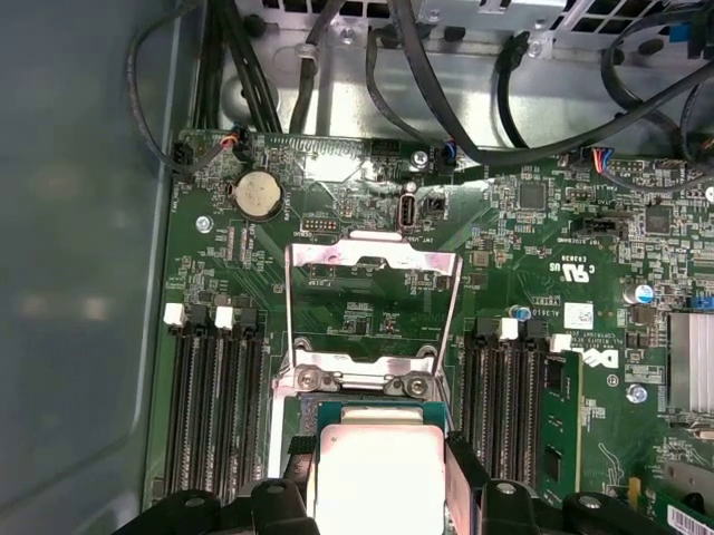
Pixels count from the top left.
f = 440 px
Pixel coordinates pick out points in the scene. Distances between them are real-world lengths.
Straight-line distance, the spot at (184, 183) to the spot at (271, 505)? approx. 0.149 m
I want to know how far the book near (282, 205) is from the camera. can't see any book
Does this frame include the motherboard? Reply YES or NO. YES
